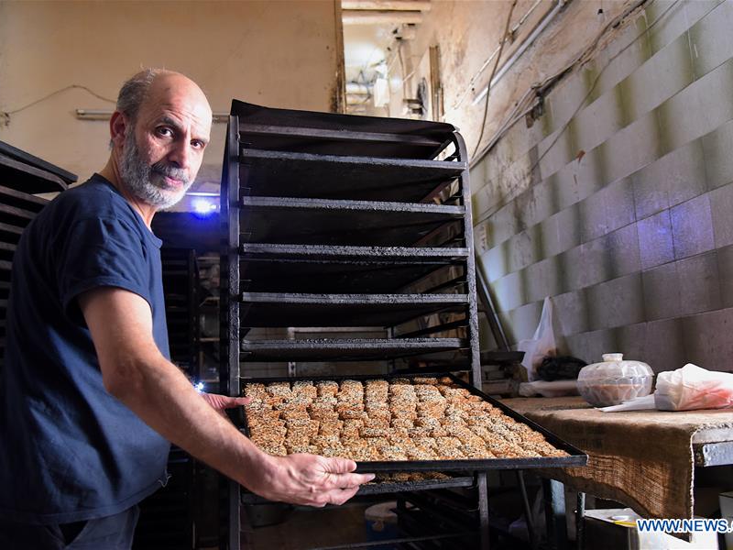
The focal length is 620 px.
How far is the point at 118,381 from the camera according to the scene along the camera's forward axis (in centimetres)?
118

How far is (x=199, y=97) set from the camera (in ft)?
5.36

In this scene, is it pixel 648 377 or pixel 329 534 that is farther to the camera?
pixel 329 534

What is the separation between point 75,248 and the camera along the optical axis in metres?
1.28

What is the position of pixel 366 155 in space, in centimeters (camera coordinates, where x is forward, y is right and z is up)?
(232, 0, 45)

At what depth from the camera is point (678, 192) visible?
10.4 ft

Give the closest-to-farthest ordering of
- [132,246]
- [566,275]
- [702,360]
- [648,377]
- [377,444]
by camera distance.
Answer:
[132,246], [377,444], [648,377], [702,360], [566,275]

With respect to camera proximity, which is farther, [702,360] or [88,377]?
[702,360]

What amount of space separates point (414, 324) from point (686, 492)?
5706 millimetres

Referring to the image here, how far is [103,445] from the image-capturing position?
138 centimetres

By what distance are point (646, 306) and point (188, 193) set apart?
4.17m

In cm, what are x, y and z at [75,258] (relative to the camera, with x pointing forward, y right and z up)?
(128, -60, 3)

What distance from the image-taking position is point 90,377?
1.39 m

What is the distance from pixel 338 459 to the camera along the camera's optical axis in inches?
52.6

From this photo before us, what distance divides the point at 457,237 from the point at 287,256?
2.06ft

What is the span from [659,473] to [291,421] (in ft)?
3.16

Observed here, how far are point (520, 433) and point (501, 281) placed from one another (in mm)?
3864

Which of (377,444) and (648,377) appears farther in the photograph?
(648,377)

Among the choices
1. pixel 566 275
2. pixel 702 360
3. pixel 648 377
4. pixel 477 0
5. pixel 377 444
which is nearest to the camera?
pixel 377 444

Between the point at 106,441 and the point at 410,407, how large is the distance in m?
0.88

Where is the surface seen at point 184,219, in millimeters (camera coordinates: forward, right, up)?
(4770, -1401, 427)

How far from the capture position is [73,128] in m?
5.94

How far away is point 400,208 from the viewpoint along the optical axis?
203 cm
